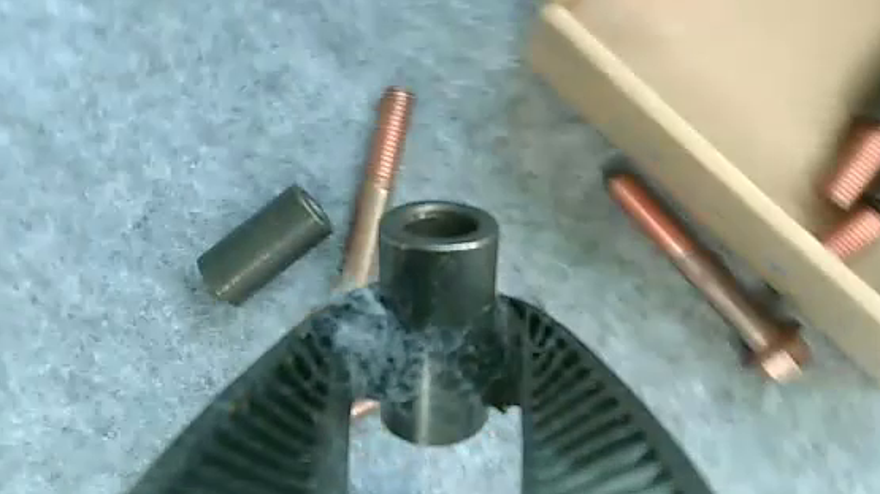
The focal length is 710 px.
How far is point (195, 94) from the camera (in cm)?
20.9
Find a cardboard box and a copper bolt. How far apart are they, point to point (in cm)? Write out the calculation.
Cardboard box: pixel (722, 22), depth ≈ 21.4 cm
Copper bolt: pixel (779, 349), depth ≈ 20.1 cm
Offset across the image ≈ 9.5 cm
Depth offset = 21.4 − 20.1 = 1.3 cm
Straight-line distance = √(offset across the image² + depth offset²) = √(9.5² + 1.3²) = 9.6 cm
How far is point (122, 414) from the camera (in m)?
0.20
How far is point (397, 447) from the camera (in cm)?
20.8
